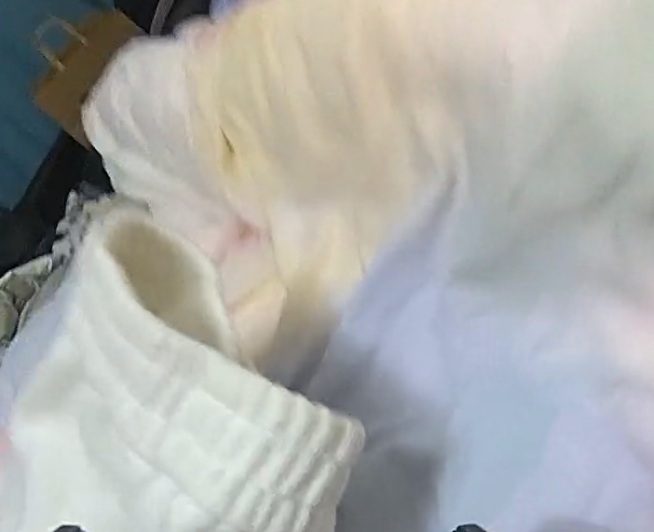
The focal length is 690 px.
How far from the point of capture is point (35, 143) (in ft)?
5.239

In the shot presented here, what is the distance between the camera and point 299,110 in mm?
335

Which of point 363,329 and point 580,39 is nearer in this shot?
point 580,39

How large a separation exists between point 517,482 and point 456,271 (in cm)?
8.3

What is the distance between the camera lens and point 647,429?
0.567 ft

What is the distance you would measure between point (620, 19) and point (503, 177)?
0.229 ft

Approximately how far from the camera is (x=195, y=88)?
16.71 inches

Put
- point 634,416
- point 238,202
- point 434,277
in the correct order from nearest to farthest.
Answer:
point 634,416 < point 434,277 < point 238,202

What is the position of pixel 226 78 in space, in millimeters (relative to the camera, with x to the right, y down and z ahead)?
(-56, -109, 389)

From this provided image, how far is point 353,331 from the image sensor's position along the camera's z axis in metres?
0.286

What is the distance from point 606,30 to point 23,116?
1.648 m

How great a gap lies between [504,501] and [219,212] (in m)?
0.282

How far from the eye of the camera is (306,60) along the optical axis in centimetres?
31.9

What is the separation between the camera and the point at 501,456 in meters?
0.209

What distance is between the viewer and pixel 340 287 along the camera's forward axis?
12.57 inches

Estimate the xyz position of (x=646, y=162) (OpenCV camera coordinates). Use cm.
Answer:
(8.9, -3.1, 17.8)

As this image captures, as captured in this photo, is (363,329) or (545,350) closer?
(545,350)

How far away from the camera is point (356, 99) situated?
29.4cm

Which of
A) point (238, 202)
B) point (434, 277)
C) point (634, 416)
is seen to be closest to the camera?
point (634, 416)

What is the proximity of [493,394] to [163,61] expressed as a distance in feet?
1.171

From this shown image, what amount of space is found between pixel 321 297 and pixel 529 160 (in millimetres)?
136

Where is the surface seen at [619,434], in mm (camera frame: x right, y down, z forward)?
(83, 45, 180)

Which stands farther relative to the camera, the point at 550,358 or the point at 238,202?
the point at 238,202
